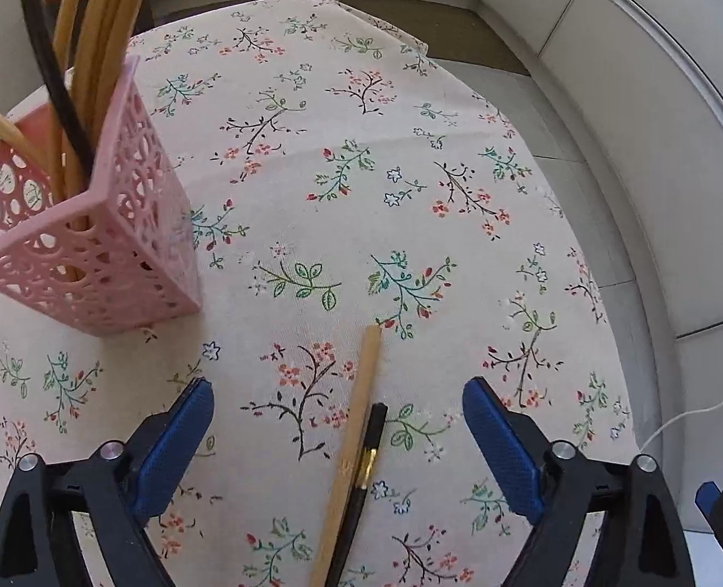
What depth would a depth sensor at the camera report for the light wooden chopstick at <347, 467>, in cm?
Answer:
13.8 cm
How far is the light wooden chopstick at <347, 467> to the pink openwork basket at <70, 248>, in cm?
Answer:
14.0 cm
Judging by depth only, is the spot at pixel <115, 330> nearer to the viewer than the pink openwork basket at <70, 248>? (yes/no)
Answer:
no
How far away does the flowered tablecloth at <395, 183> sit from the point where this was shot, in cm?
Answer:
19.3 cm
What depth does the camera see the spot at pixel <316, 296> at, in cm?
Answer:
16.5 cm
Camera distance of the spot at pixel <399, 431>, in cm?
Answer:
15.1 cm
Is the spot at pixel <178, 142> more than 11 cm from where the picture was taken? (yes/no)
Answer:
yes
